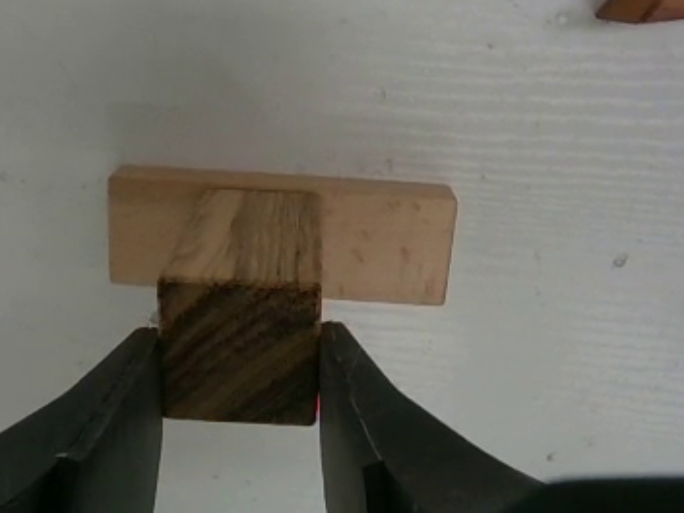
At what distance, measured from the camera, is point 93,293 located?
21.1 cm

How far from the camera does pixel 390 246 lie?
0.627ft

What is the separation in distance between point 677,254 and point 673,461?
0.064 m

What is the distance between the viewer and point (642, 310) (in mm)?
212

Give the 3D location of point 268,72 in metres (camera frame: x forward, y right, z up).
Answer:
(0.189, -0.018, 0.046)

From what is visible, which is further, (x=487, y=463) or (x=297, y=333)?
(x=297, y=333)

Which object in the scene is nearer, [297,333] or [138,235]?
[297,333]

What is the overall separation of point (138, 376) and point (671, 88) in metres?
0.146

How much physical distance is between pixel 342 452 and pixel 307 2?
0.117m

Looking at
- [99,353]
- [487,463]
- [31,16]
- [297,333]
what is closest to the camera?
[487,463]

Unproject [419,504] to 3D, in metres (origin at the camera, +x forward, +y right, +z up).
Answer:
(0.065, 0.006, -0.021)

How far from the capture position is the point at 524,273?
0.208 metres

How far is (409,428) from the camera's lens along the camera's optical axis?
0.093 meters

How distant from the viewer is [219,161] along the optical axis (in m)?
0.197

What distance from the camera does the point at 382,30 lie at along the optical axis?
0.186 m

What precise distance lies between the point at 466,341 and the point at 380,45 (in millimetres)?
84

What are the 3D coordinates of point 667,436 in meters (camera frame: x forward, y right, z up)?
(0.226, 0.091, -0.051)

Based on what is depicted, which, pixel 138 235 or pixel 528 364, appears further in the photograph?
pixel 528 364

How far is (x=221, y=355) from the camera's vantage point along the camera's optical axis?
136 mm

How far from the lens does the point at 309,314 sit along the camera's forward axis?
0.440 feet

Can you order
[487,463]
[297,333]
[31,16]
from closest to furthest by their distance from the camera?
[487,463] → [297,333] → [31,16]

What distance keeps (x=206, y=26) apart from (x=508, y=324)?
0.368ft
